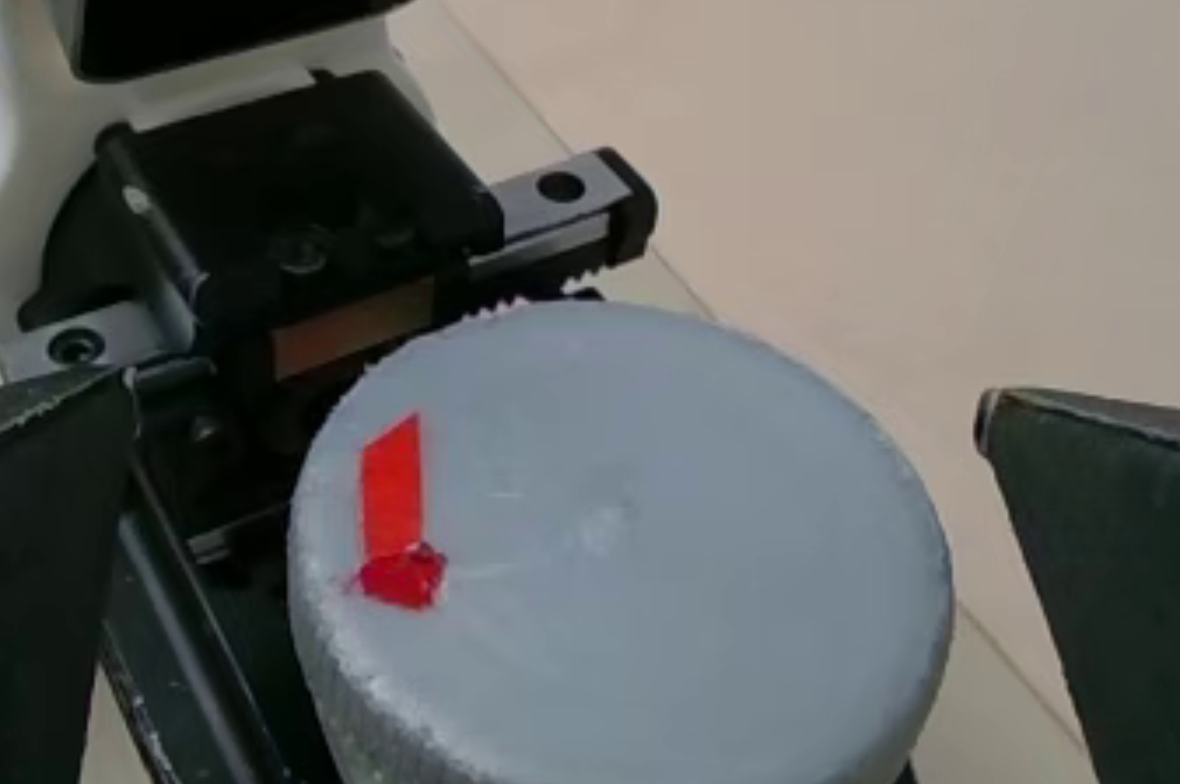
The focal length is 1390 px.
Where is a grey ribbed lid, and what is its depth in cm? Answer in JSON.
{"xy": [667, 670], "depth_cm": 9.2}
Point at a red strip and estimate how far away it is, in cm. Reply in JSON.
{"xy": [400, 572], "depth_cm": 9.7}
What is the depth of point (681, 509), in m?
0.101
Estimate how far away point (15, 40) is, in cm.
14.5
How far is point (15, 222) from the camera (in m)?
0.160
